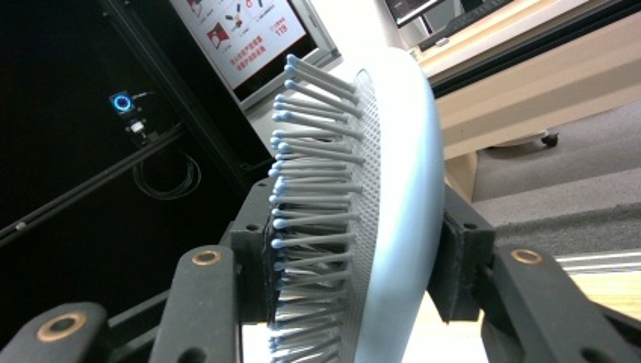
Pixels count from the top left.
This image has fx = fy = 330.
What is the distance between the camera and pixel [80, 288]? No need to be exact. approximately 1.1 m
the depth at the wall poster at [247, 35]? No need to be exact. approximately 1.4 m
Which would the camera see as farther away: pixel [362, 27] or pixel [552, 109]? pixel [362, 27]
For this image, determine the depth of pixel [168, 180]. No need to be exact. approximately 1.4 m
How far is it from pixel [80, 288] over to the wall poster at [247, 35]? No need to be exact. approximately 1.1 m
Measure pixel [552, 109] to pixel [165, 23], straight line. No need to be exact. approximately 1.5 m
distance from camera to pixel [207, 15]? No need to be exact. approximately 1.4 m
